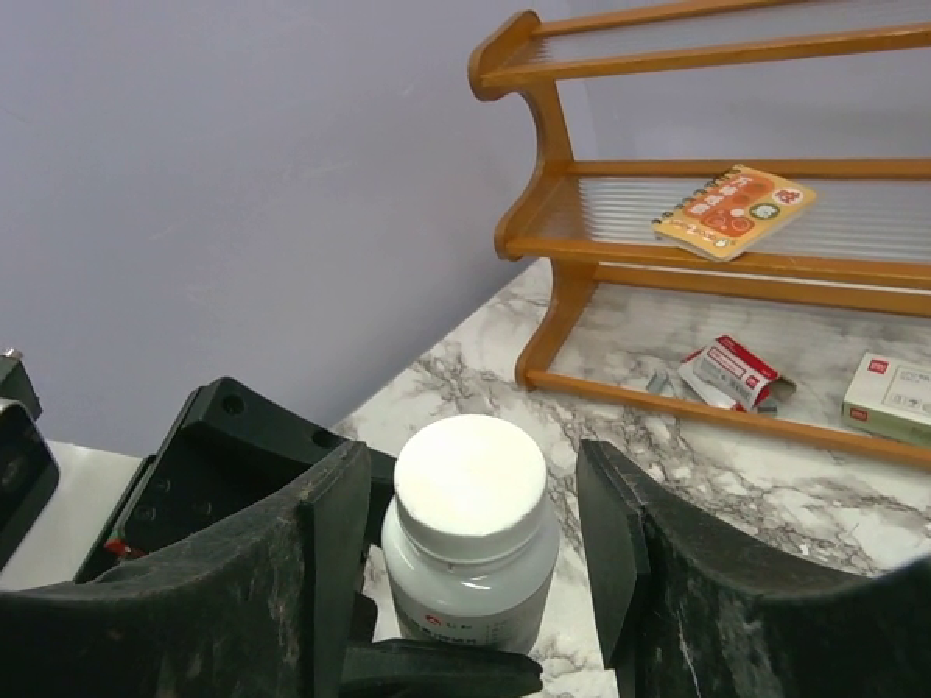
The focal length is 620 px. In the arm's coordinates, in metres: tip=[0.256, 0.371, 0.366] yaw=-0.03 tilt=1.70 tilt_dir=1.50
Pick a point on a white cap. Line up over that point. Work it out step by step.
White cap: at (472, 471)
Where the gripper would land: (481, 468)
Error right in the picture ≈ -0.003 m
Error up in the picture ≈ 0.000 m
Picture right, in the arm's axes = (cos(yaw), sin(yaw)) = (cos(-0.03), sin(-0.03)) = (1.000, -0.030)
Picture up, in the arm's axes = (-sin(yaw), cos(yaw)) = (0.030, 1.000)
Move = error right × picture right + error up × picture up = -0.003 × (1.000, -0.030) + 0.000 × (0.030, 1.000) = (-0.003, 0.000) m
Target = tip + move = (0.256, 0.371) + (-0.003, 0.000) = (0.253, 0.371) m
Distance to move = √((-0.003)² + 0.000²) = 0.003 m
Lined up before moving (within 0.02 m)? 0.003 < 0.02, so yes
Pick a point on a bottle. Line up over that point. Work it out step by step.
Bottle: at (472, 530)
Where the gripper would land: (481, 468)
Error right in the picture ≈ -0.004 m
Error up in the picture ≈ -0.016 m
Picture right, in the arm's axes = (cos(yaw), sin(yaw)) = (cos(-0.03), sin(-0.03)) = (1.000, -0.030)
Picture up, in the arm's axes = (-sin(yaw), cos(yaw)) = (0.030, 1.000)
Move = error right × picture right + error up × picture up = -0.004 × (1.000, -0.030) + (-0.016) × (0.030, 1.000) = (-0.004, -0.016) m
Target = tip + move = (0.256, 0.371) + (-0.004, -0.016) = (0.252, 0.355) m
Distance to move = √((-0.004)² + (-0.016)²) = 0.016 m
Lined up before moving (within 0.02 m)? 0.016 < 0.02, so yes
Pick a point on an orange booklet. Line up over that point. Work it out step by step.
Orange booklet: at (744, 203)
Where the gripper would land: (481, 468)
Error right in the picture ≈ 0.163 m
Error up in the picture ≈ 0.340 m
Picture right, in the arm's axes = (cos(yaw), sin(yaw)) = (cos(-0.03), sin(-0.03)) = (1.000, -0.030)
Picture up, in the arm's axes = (-sin(yaw), cos(yaw)) = (0.030, 1.000)
Move = error right × picture right + error up × picture up = 0.163 × (1.000, -0.030) + 0.340 × (0.030, 1.000) = (0.173, 0.335) m
Target = tip + move = (0.256, 0.371) + (0.173, 0.335) = (0.429, 0.706) m
Distance to move = √(0.173² + 0.335²) = 0.377 m
Lined up before moving (within 0.02 m)? 0.377 ≥ 0.02, so no
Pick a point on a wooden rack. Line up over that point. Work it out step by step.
Wooden rack: at (555, 222)
Where the gripper would land: (481, 468)
Error right in the picture ≈ 0.014 m
Error up in the picture ≈ 0.414 m
Picture right, in the arm's axes = (cos(yaw), sin(yaw)) = (cos(-0.03), sin(-0.03)) = (1.000, -0.030)
Picture up, in the arm's axes = (-sin(yaw), cos(yaw)) = (0.030, 1.000)
Move = error right × picture right + error up × picture up = 0.014 × (1.000, -0.030) + 0.414 × (0.030, 1.000) = (0.026, 0.414) m
Target = tip + move = (0.256, 0.371) + (0.026, 0.414) = (0.282, 0.785) m
Distance to move = √(0.026² + 0.414²) = 0.415 m
Lined up before moving (within 0.02 m)? 0.415 ≥ 0.02, so no
